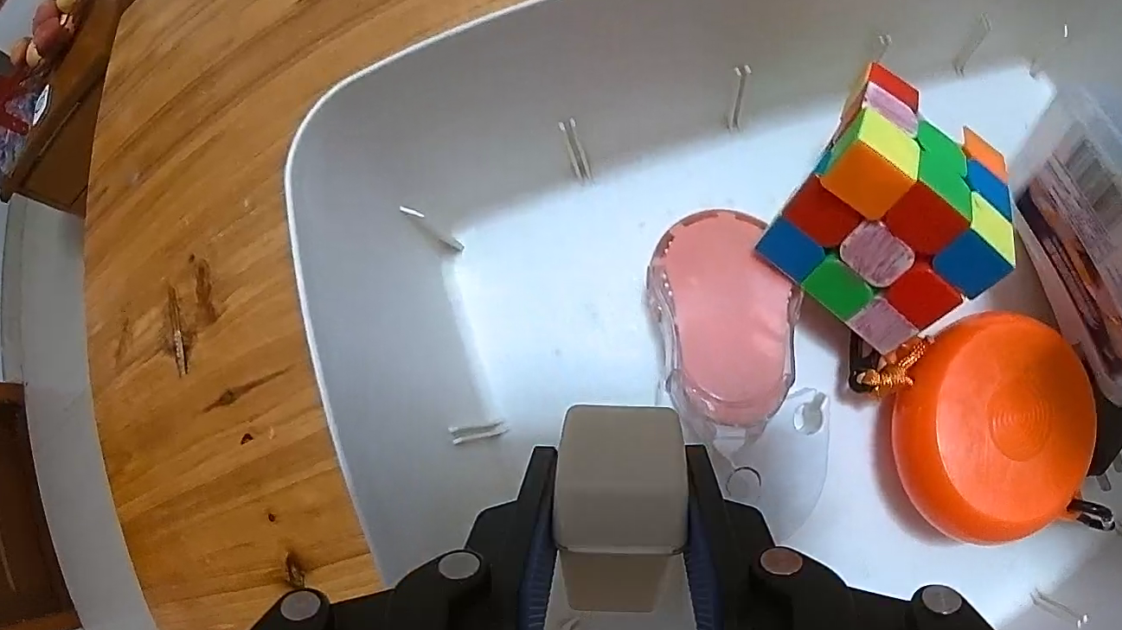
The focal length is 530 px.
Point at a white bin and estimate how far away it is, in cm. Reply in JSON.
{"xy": [373, 286], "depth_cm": 12.4}
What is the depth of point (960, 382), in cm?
12.9
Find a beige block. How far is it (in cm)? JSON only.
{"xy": [618, 485], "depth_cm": 9.5}
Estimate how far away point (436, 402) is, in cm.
13.9
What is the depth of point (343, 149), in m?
0.11
